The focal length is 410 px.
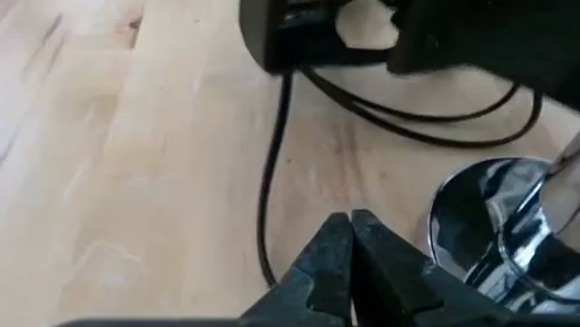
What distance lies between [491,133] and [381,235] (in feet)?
0.531

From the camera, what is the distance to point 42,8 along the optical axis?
286mm

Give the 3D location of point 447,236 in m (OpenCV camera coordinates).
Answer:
(0.065, 0.030, 0.165)

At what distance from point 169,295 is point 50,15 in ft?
0.726

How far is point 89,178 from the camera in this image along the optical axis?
0.639ft

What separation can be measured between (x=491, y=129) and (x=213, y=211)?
155mm

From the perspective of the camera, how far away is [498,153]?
0.210m

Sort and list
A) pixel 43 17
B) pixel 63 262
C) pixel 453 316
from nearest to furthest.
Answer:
pixel 453 316
pixel 63 262
pixel 43 17

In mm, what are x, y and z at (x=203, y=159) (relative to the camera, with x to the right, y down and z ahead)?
(-42, -2, 204)

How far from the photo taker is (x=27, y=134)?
8.32 inches

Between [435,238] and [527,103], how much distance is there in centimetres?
12.7

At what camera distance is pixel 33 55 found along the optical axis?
252 millimetres

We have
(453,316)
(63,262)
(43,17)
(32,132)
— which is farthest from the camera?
(43,17)

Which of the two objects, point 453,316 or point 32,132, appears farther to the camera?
point 32,132

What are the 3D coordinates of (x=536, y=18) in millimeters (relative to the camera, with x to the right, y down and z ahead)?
(59, -35, 95)

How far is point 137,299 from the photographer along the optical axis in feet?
0.517

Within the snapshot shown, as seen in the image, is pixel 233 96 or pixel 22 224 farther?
pixel 233 96

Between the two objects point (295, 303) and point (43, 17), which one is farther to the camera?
point (43, 17)

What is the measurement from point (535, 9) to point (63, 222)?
186mm

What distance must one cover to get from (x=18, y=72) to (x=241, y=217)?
164 mm

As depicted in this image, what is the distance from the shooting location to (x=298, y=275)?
7.1 cm

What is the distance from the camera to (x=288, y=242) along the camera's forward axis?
0.572 feet

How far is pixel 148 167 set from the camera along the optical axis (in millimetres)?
199
